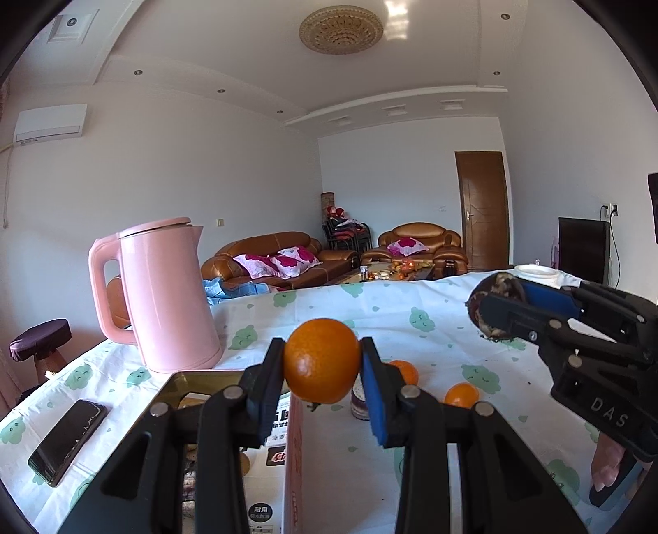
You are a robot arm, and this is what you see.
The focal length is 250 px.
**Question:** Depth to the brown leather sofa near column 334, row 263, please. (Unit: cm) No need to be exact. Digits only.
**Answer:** 337

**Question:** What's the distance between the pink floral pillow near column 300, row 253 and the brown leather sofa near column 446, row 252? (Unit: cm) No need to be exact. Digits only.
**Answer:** 201

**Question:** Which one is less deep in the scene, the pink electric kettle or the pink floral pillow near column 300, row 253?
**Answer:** pink electric kettle

